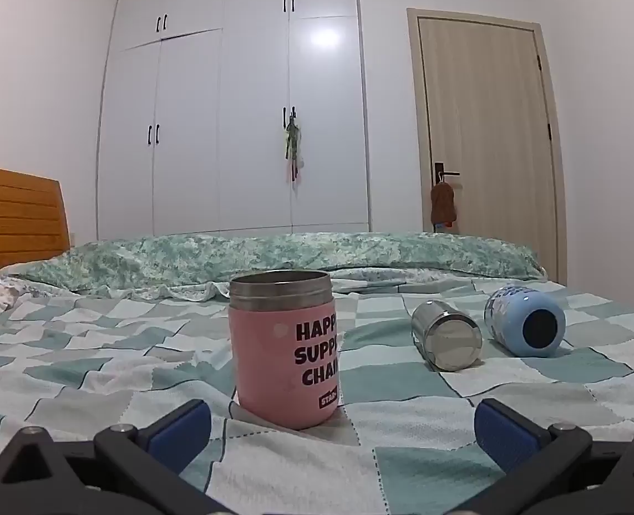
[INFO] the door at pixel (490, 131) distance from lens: 90.4 in
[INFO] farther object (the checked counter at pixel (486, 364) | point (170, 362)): No checked counter visible
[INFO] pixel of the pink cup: (285, 350)
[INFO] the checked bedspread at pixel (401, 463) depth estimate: 8.4 in
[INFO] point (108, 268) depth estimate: 49.4 in
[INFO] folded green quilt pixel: (290, 258)
